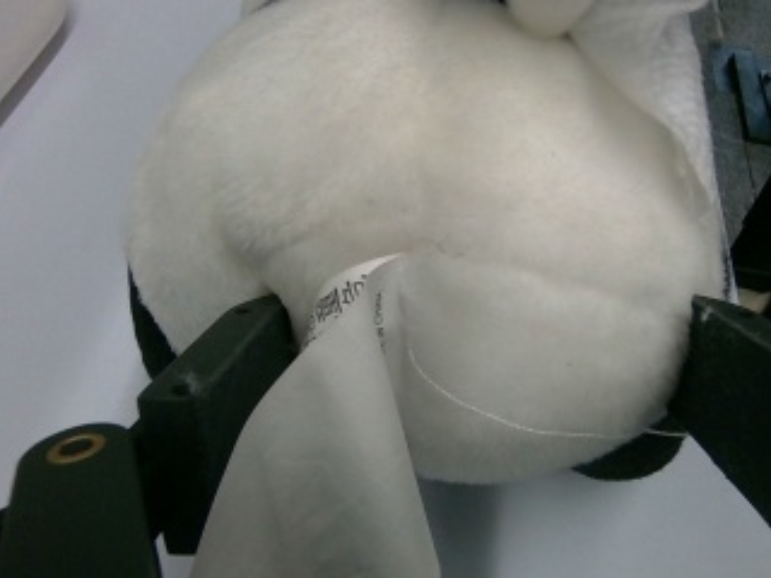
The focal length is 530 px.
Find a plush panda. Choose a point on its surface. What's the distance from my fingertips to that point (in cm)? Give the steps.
Where the fingertips would meet: at (483, 323), depth ≈ 11.4 cm
Plush panda: at (466, 138), depth ≈ 10.2 cm
Forward = object depth − fingertip depth = 10.2 − 11.4 = -1.2 cm
Right of the fingertips ≈ -0.4 cm
Down from the fingertips ≈ -3.7 cm
Straight-line distance = √(forward² + right² + down²) = √((-1.2)² + (-0.4)² + (-3.7)²) = 3.9 cm
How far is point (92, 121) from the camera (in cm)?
23.4
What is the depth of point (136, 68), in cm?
25.1
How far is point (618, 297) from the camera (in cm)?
8.7
